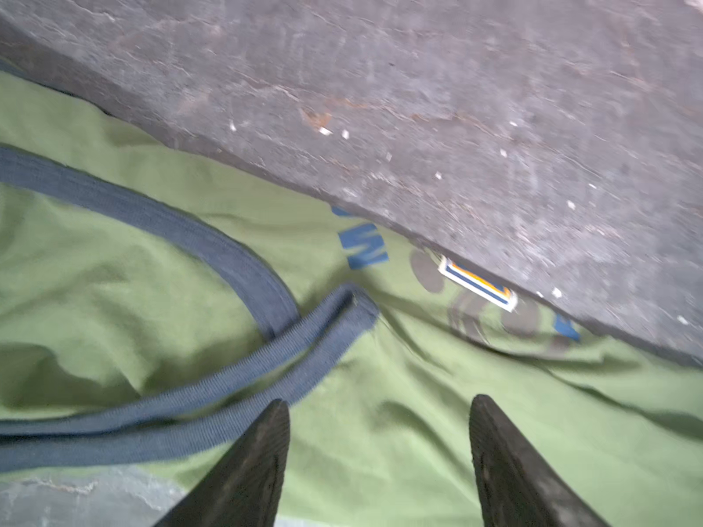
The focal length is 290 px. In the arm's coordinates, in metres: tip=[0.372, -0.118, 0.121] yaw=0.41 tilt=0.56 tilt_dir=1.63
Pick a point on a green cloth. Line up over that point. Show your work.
Green cloth: pixel (98, 319)
Where the gripper would land: (343, 345)
Offset right in the image ≈ -0.144 m
Offset up in the image ≈ 0.019 m
Image right, in the arm's axes = (cos(yaw), sin(yaw)) = (cos(0.41), sin(0.41)) = (0.917, 0.399)
Image up, in the arm's axes = (-sin(yaw), cos(yaw)) = (-0.399, 0.917)
Move = offset right × image right + offset up × image up = -0.144 × (0.917, 0.399) + 0.019 × (-0.399, 0.917) = (-0.140, -0.040) m
New position = tip + move = (0.372, -0.118) + (-0.140, -0.040) = (0.232, -0.158) m
Length of the move = √((-0.140)² + (-0.040)²) = 0.146 m
Lined up to begin with (within 0.02 m)? 0.146 ≥ 0.02, so no
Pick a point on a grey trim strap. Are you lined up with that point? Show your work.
Grey trim strap: pixel (119, 434)
Where the gripper would land: (343, 345)
Offset right in the image ≈ -0.125 m
Offset up in the image ≈ -0.039 m
Image right, in the arm's axes = (cos(yaw), sin(yaw)) = (cos(0.41), sin(0.41)) = (0.917, 0.399)
Image up, in the arm's axes = (-sin(yaw), cos(yaw)) = (-0.399, 0.917)
Move = offset right × image right + offset up × image up = -0.125 × (0.917, 0.399) + (-0.039) × (-0.399, 0.917) = (-0.099, -0.086) m
New position = tip + move = (0.372, -0.118) + (-0.099, -0.086) = (0.273, -0.204) m
Length of the move = √((-0.099)² + (-0.086)²) = 0.131 m
Lined up (within 0.02 m)? 0.131 ≥ 0.02, so no
